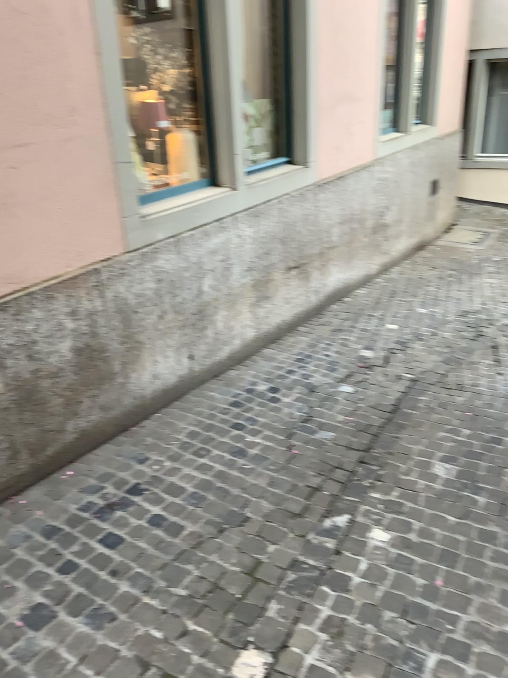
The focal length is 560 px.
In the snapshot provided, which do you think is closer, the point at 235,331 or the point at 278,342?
the point at 235,331

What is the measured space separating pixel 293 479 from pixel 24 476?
49.5 inches

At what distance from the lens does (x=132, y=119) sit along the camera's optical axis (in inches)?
124

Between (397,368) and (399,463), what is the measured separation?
4.21 ft

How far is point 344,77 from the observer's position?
4625 millimetres

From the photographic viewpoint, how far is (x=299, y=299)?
4.53 metres

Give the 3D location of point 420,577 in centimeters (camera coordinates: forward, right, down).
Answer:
(213, 63, 93)

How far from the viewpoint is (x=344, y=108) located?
186 inches

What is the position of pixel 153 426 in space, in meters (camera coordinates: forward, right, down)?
(3.20, -0.56, 0.54)

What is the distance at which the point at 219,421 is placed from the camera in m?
3.29

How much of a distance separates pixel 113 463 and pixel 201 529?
0.68m

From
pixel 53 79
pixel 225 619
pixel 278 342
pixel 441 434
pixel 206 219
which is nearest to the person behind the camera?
pixel 225 619

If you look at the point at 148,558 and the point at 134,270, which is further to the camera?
the point at 134,270

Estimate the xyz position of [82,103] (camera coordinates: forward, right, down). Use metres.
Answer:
(2.51, -0.76, -1.01)

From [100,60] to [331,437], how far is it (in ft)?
7.25

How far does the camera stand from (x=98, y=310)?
278 centimetres

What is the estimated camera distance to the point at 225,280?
364 centimetres

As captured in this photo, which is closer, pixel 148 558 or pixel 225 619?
pixel 225 619

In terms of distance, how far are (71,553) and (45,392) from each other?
73 cm

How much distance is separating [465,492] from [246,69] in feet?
10.7

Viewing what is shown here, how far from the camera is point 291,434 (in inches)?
125

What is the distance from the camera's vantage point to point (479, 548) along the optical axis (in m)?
2.28

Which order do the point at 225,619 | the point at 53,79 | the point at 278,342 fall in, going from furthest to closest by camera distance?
1. the point at 278,342
2. the point at 53,79
3. the point at 225,619
